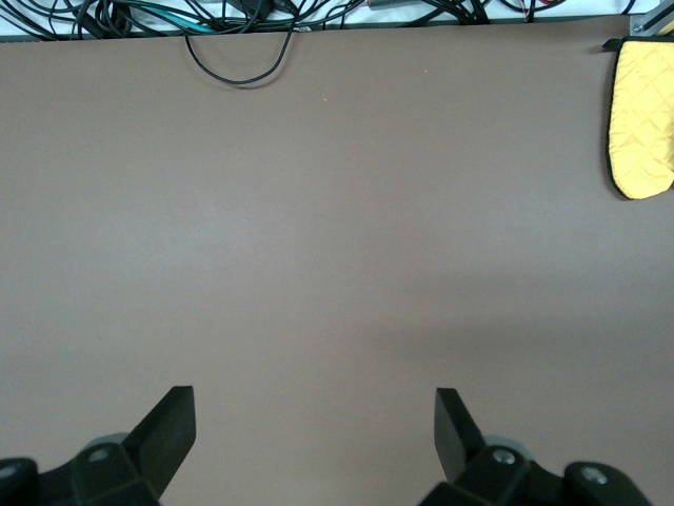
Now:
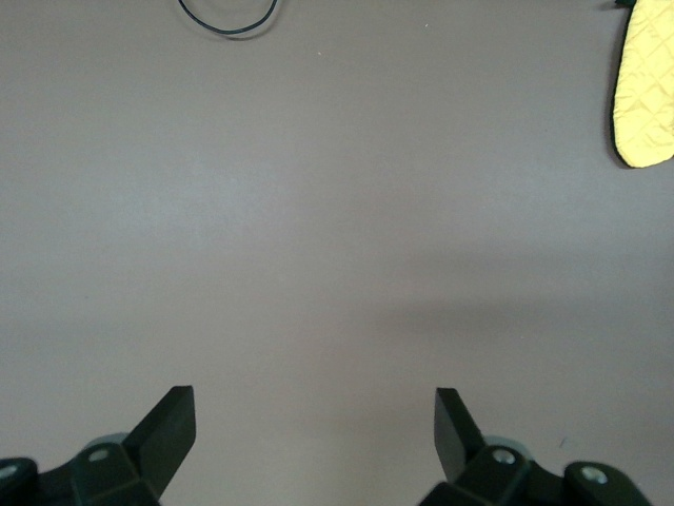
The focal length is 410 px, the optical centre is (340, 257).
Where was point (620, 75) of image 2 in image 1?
[613, 112]
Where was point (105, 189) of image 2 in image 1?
[119, 232]
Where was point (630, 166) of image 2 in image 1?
[628, 197]
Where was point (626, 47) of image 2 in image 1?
[616, 87]
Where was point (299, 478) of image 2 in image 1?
out of view
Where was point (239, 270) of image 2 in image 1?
[250, 308]
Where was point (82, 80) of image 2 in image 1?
[99, 130]
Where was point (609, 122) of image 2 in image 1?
[605, 157]
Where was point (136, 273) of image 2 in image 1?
[148, 314]
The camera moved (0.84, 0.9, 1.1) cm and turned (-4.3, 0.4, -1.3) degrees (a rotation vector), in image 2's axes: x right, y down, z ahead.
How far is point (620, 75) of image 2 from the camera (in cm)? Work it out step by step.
Same point in image 1: (613, 112)
Lens distortion: small
With the camera's turn undone = (613, 112) rotated by (4.3, -0.4, 1.3) degrees = (621, 84)
Shift in y = 84 - 75 = 9 px, too small to triangulate
Depth by eye ≈ 56.2 cm
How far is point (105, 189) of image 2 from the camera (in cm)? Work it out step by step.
Same point in image 1: (119, 232)
Lens distortion: small
With the camera's turn undone = (119, 232) rotated by (4.3, -0.4, 1.3) degrees = (115, 196)
Shift in x = 115 - 105 = 10 px
Pixels from centre = 115 - 340 = -225 px
Depth = (focal length * move right - pixels from centre * move ahead) / shift = (410 * 0.84 - (-225) * 1.1) / 10 = (344.4 - (-247.5)) / 10 = 591.9 / 10 = 59.2 cm
